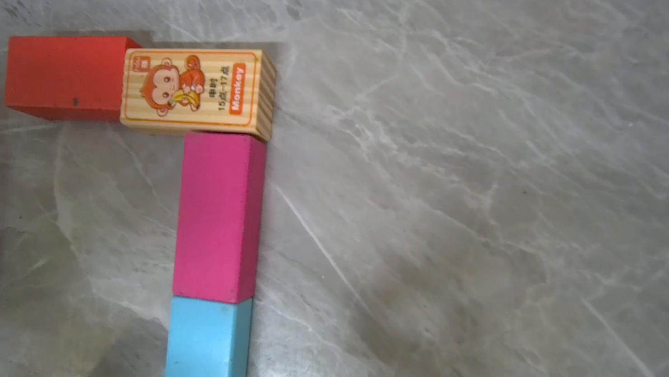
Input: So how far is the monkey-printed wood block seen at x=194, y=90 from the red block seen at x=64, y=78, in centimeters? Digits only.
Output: 6.3
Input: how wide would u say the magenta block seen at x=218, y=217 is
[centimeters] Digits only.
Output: 3.2
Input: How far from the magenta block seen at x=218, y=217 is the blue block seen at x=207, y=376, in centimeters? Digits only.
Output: 5.9
